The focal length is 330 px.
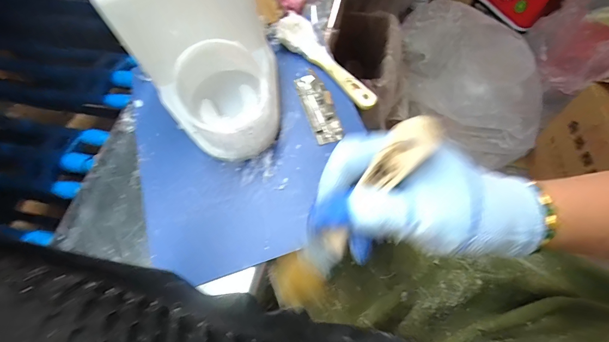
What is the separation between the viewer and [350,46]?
3.408ft

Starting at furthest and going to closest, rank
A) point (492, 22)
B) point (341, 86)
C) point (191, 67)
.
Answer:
point (492, 22)
point (341, 86)
point (191, 67)

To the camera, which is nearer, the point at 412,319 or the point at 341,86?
the point at 412,319

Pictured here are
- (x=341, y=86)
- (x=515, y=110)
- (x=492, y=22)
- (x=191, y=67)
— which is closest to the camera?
(x=191, y=67)

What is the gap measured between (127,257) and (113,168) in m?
0.115

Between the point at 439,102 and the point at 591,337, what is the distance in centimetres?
84.3

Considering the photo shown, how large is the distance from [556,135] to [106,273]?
1.127 meters

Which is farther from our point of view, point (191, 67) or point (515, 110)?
point (515, 110)

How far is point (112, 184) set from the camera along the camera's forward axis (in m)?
0.381

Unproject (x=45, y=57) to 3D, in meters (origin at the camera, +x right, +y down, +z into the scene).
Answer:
(-0.416, -0.182, 0.532)

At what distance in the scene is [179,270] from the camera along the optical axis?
1.054ft

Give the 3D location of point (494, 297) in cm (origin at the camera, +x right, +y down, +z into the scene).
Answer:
(21.1, 14.1, 36.8)

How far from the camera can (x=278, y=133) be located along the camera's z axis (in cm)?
38.7

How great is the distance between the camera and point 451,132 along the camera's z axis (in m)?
1.064

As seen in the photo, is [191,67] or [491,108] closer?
[191,67]

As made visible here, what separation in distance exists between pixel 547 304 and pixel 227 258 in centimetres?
31.9

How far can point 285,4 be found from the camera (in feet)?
1.514

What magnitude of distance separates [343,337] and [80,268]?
195 mm

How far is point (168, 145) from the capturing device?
389 mm

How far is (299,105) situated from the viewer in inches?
15.84

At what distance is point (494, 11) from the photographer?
1.358 metres

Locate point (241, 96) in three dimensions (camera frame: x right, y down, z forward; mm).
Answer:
(-70, -83, 368)

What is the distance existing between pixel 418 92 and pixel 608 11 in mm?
538
